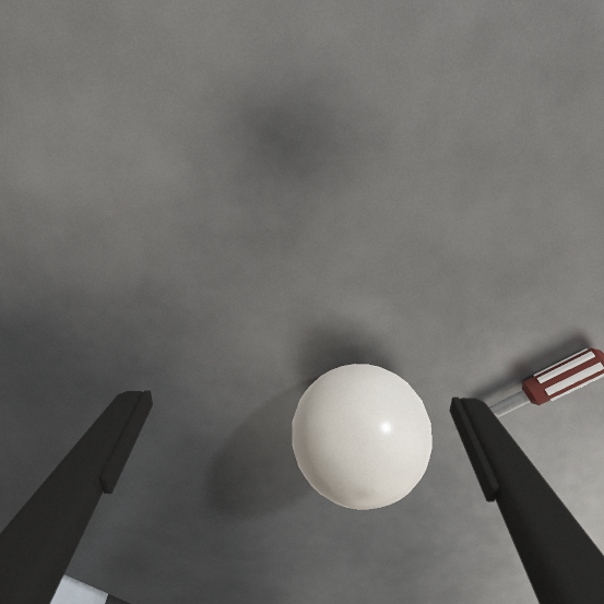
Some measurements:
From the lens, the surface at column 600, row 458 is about twelve inches away.
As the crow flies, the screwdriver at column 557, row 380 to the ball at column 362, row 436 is five inches.
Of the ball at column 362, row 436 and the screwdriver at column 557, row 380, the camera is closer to the ball.
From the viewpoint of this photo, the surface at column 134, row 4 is seven inches away.
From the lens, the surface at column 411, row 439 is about eight inches away.
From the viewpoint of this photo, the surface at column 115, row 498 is twelve inches away.
